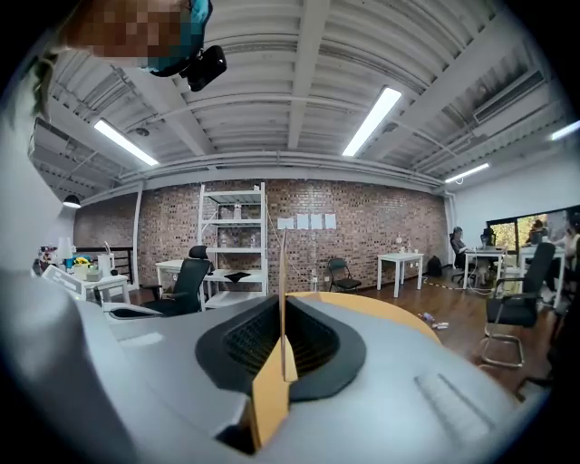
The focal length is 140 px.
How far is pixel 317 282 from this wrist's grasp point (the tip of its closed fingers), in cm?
252.7

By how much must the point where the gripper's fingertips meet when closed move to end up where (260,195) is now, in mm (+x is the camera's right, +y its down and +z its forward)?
(-415, -557, 1875)

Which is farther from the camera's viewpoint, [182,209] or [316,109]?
[182,209]

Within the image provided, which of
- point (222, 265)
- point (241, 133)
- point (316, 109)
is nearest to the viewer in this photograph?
point (316, 109)

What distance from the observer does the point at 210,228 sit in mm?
2293

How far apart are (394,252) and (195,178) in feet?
14.679

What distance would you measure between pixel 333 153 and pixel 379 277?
2.723 metres

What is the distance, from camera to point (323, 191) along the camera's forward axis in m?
2.549

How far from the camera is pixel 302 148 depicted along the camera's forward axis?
241.6 centimetres

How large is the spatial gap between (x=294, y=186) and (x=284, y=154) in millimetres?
639

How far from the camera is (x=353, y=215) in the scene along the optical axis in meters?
2.564

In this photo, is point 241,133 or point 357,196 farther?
point 357,196

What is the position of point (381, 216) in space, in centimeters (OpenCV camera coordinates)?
(200.9, -28.1, 262.2)

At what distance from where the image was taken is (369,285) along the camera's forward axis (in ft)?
8.103

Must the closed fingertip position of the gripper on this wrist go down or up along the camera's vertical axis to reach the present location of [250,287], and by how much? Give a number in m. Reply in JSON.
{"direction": "down", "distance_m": 0.992}

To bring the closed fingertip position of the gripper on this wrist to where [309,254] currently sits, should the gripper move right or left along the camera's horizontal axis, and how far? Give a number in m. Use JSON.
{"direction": "right", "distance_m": 0.378}

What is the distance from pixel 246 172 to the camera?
95.57 inches

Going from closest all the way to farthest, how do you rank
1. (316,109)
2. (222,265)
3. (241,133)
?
(316,109)
(241,133)
(222,265)

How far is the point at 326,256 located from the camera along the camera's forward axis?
8.042ft

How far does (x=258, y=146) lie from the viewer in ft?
7.611

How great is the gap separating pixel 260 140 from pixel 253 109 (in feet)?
2.178

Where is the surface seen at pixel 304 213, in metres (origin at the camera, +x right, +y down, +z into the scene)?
(0.294, -0.289, 2.482)

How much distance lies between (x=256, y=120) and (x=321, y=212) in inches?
74.07

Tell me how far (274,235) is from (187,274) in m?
1.472

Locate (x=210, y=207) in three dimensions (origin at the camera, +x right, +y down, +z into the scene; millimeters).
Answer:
(-1449, -410, 2325)

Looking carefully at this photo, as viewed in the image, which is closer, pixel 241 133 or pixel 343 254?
pixel 241 133

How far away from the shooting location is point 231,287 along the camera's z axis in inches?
88.51
